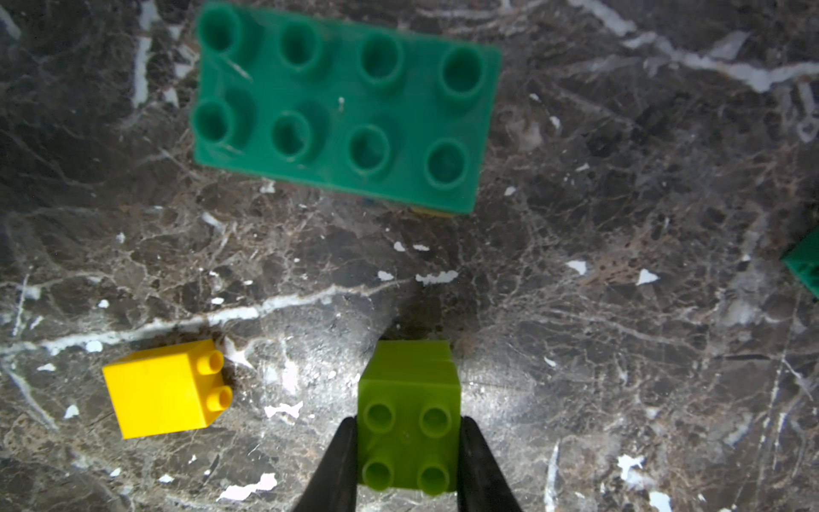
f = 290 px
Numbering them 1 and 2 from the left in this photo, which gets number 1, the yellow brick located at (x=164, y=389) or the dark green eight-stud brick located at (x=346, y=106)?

the yellow brick

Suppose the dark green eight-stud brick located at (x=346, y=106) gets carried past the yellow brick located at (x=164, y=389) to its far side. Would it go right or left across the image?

left

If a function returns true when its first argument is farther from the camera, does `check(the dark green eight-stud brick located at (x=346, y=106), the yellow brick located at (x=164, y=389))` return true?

no

